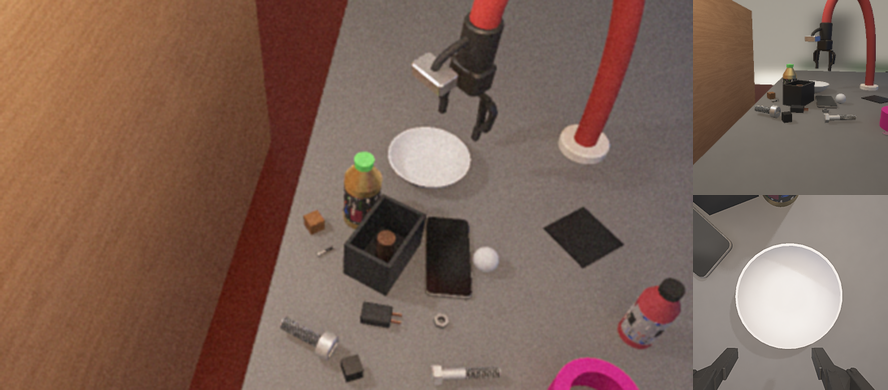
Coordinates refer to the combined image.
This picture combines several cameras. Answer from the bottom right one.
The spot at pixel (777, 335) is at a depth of 22 centimeters.
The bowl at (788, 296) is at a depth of 24 centimeters.
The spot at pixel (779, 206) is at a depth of 22 centimeters.
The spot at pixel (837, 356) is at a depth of 26 centimeters.
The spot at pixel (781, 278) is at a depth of 23 centimeters.
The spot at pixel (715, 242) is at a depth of 21 centimeters.
